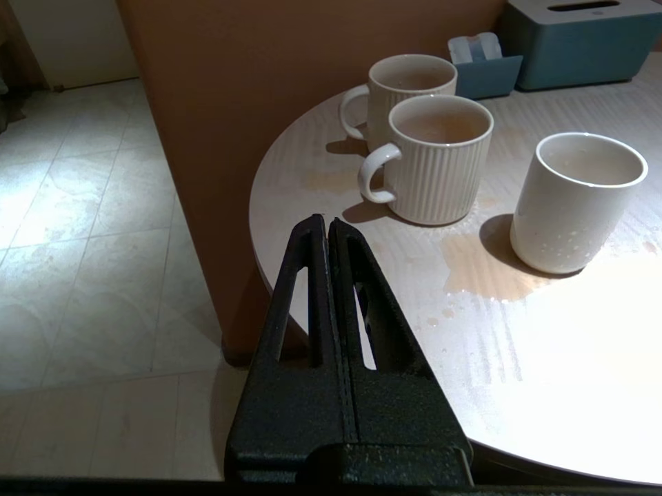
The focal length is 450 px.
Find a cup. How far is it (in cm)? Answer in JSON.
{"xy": [575, 200], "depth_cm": 33.5}
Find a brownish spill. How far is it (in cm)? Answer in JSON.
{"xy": [476, 272], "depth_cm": 40.2}
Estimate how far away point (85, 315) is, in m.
1.284
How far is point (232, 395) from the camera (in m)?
1.089
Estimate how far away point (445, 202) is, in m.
0.427
